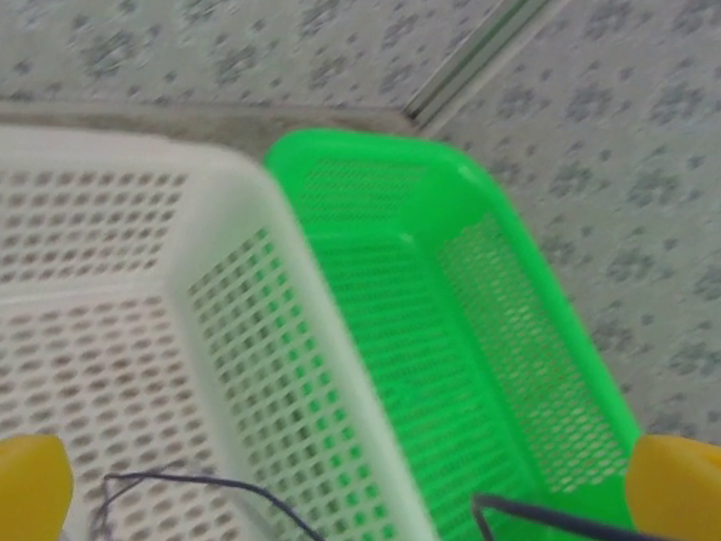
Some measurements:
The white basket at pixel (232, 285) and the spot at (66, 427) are 0.12 m apart.
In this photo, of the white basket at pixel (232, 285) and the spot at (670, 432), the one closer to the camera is the white basket at pixel (232, 285).
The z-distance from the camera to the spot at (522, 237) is 0.50 m.
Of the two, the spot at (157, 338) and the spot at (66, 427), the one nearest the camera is the spot at (66, 427).
